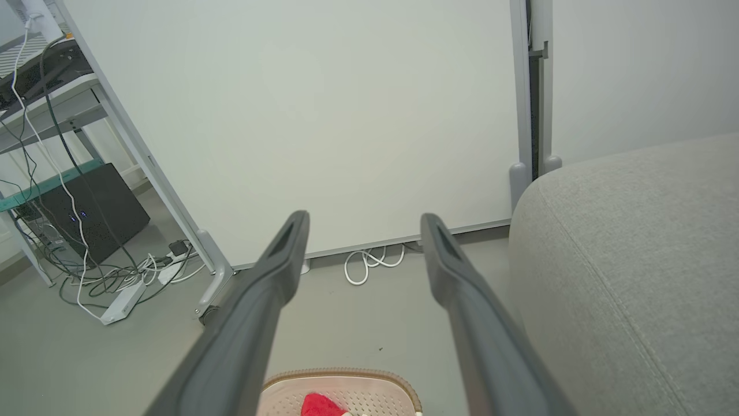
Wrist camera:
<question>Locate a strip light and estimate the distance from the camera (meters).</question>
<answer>I'd need a view that shows the strip light, and this one doesn't.</answer>
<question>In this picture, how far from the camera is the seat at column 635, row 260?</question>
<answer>0.248 m.</answer>
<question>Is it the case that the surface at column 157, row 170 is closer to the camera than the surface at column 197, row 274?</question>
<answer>Yes.</answer>
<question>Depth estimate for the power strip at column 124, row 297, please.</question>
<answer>1.099 m.</answer>
